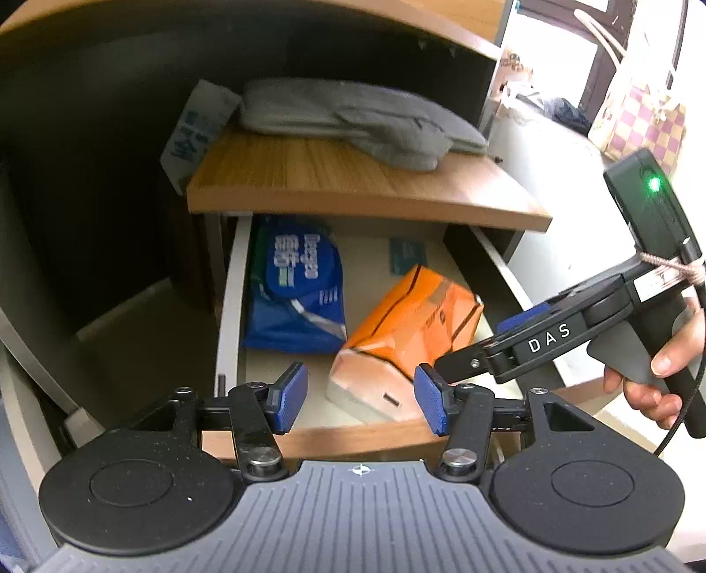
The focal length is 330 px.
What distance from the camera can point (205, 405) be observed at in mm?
93

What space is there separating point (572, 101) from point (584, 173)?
0.973m

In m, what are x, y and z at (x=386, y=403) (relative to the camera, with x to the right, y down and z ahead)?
(0.018, 0.097, 0.270)

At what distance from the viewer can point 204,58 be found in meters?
0.568

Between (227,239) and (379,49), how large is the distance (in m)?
0.601

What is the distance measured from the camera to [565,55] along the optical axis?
1004 mm

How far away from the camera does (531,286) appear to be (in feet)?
2.449

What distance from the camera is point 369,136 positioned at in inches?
14.41

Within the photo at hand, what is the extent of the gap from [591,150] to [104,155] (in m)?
1.037

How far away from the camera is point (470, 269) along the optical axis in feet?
1.494

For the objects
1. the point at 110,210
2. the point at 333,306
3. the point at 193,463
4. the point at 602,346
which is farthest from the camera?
the point at 110,210

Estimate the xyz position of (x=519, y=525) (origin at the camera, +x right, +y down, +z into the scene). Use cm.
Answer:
(2.5, 3.9, 4.0)

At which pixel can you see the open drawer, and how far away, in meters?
(229,308), 0.269 meters

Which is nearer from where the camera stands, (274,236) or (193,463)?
(193,463)

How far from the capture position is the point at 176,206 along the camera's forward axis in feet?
2.109

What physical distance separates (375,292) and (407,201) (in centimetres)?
14.1

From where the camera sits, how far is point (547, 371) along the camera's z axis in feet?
0.981

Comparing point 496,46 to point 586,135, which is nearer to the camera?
point 496,46
